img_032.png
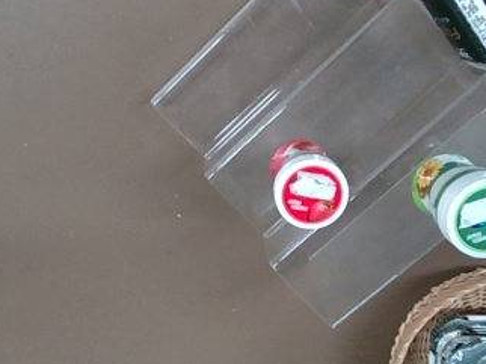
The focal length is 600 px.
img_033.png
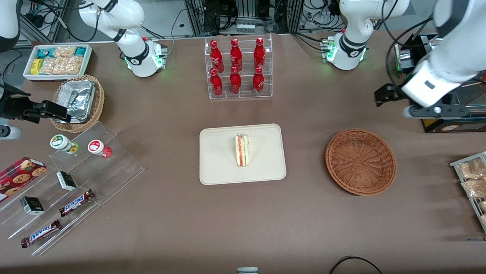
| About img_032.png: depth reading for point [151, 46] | 22.5 inches |
